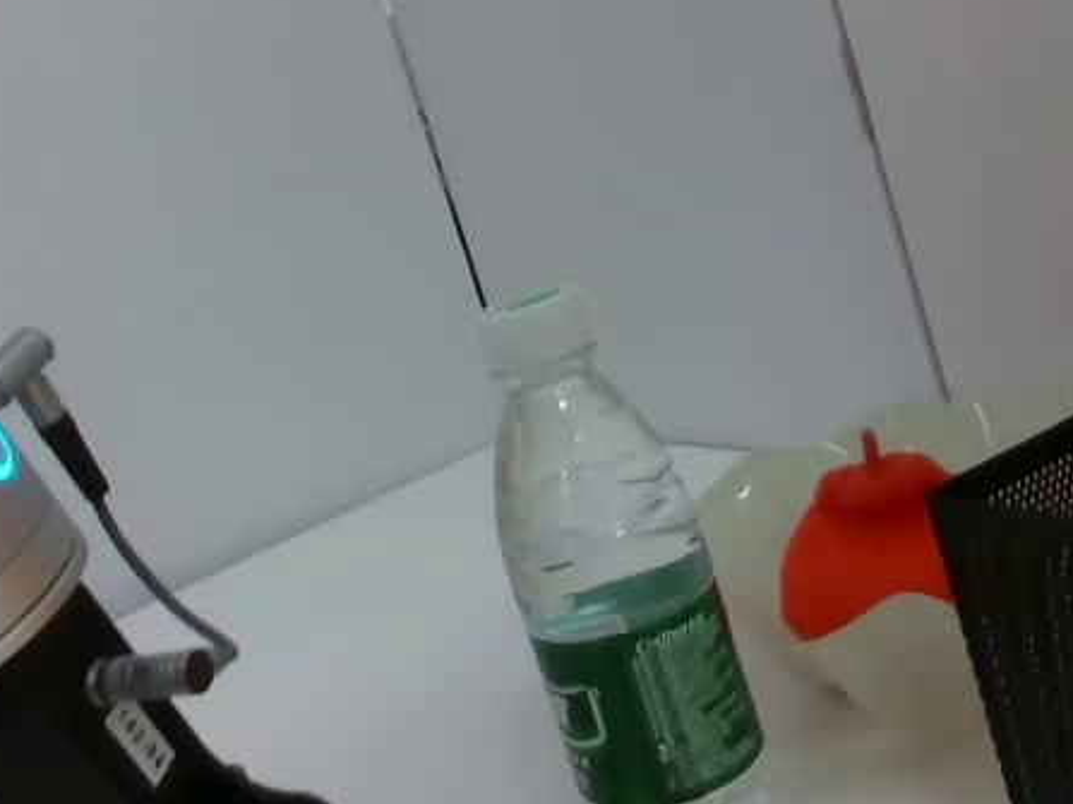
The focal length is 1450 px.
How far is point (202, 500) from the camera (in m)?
0.939
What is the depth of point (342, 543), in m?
0.900
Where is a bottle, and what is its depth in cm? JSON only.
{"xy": [630, 615], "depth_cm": 41.6}
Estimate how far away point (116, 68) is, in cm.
92.1
